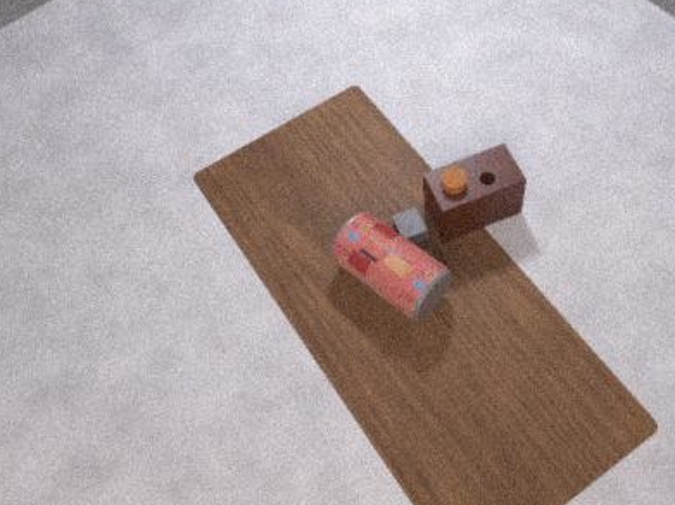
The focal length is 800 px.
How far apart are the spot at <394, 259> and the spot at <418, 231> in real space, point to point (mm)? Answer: 78
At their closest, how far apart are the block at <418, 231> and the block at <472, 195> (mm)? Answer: 14
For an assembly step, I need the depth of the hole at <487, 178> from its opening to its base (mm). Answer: 19
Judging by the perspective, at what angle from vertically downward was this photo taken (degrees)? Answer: 29
